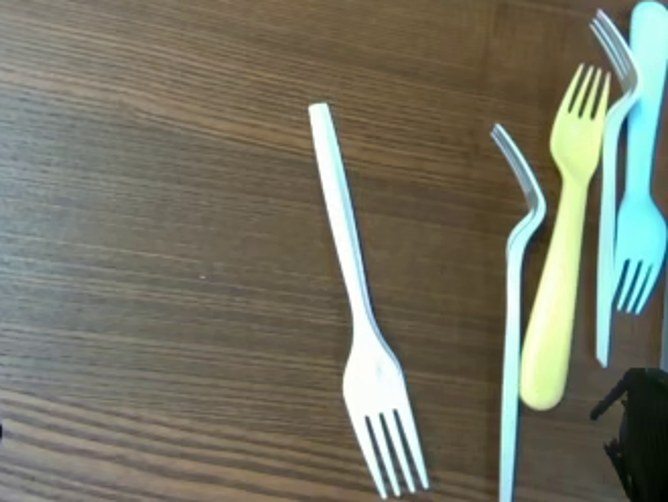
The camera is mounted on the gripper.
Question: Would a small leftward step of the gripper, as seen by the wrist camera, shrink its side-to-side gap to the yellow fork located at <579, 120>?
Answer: no

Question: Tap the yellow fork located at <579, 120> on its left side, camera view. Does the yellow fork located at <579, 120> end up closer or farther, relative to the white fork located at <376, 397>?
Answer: farther

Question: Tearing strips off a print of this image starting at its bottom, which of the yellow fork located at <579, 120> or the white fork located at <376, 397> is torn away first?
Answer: the white fork

